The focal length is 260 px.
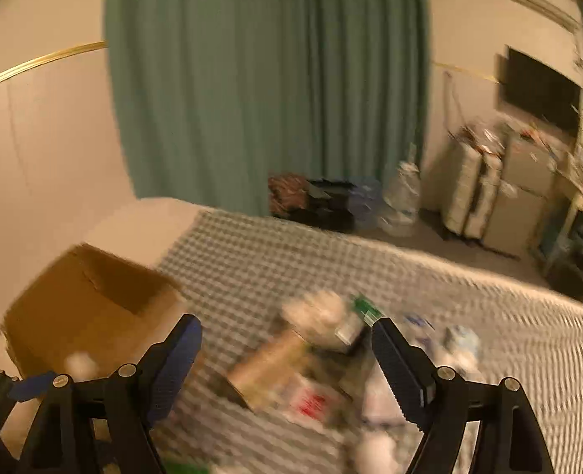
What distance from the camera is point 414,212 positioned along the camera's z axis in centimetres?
146.4

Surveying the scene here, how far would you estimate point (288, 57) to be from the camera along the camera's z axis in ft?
4.752

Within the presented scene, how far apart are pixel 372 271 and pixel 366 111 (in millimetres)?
1729

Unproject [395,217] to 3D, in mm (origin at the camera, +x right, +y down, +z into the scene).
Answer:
(623, -121, 1466)

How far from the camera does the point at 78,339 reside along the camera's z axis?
0.306 meters

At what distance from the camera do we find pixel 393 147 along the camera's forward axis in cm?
178.8

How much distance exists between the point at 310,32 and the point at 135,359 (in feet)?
7.040

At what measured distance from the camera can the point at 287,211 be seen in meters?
1.652

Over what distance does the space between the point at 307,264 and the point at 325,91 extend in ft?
5.789

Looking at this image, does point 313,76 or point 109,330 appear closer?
point 109,330

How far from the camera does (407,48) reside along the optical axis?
4.336 feet

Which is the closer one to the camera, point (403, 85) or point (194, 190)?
point (194, 190)

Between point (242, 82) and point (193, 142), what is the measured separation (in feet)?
1.445

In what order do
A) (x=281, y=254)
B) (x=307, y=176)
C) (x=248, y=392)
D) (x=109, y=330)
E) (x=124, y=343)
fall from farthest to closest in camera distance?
(x=307, y=176) → (x=281, y=254) → (x=109, y=330) → (x=248, y=392) → (x=124, y=343)

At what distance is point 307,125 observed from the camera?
75.04 inches

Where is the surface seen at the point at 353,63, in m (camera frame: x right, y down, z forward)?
(0.464, -1.296, 1.568)

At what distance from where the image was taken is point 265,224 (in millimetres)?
555

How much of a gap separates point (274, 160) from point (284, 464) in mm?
1636

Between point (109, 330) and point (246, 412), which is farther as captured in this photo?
point (109, 330)

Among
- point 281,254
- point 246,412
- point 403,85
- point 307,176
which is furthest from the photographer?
point 307,176

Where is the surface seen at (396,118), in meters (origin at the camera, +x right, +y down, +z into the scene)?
(0.782, -0.887, 1.668)

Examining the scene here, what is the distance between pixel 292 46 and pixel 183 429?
1982 mm

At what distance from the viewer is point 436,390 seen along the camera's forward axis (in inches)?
2.52
